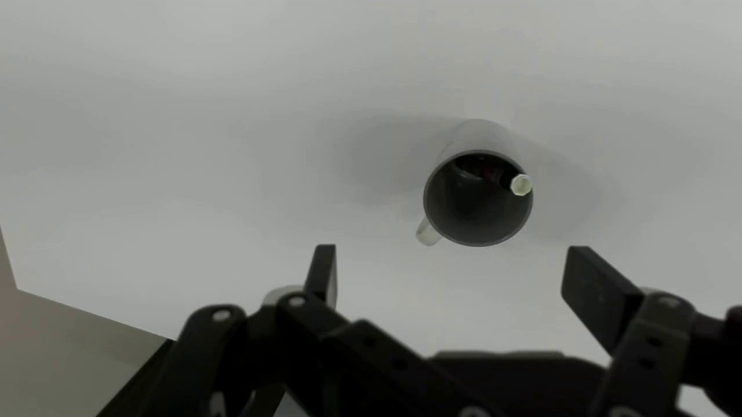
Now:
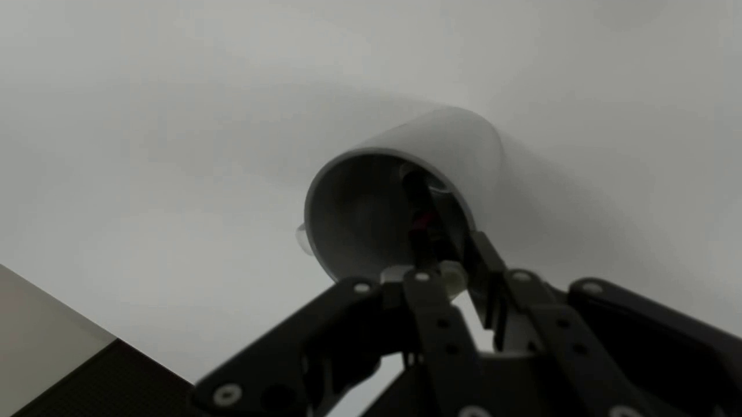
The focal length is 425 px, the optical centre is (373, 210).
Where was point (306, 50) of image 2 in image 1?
[362, 83]
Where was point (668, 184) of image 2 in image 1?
[609, 141]
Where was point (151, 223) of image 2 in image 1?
[225, 232]
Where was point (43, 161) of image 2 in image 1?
[118, 196]
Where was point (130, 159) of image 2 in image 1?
[208, 182]
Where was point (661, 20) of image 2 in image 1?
[592, 45]
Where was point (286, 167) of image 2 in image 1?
[347, 169]
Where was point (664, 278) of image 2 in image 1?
[615, 201]
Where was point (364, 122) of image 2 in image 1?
[407, 128]
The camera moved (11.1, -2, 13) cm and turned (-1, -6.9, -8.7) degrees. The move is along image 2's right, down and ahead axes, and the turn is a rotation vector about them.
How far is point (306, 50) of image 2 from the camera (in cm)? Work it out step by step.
Match in image 1: (362, 83)
Lens distortion: small
With the camera's turn undone = (362, 83) rotated by (1, 6.9, 8.7) degrees = (433, 78)
Shift in x = 433 - 306 = 127 px
Pixels from centre = 433 - 373 = 60 px
Depth = (focal length * move right - pixels from centre * move ahead) / shift = (425 * 11.1 - 60 * 13) / 127 = (4717.5 - 780) / 127 = 3937.5 / 127 = 31.0 cm
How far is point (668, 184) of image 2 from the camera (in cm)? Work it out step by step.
Match in image 1: (609, 141)
Lens distortion: small
With the camera's turn undone = (609, 141) rotated by (1, 6.9, 8.7) degrees = (691, 171)
Shift in x = 691 - 668 = 23 px
Pixels from centre = 691 - 373 = 318 px
Depth = (focal length * move right - pixels from centre * move ahead) / shift = (425 * 11.1 - 318 * 13) / 23 = (4717.5 - 4134) / 23 = 583.5 / 23 = 25.4 cm
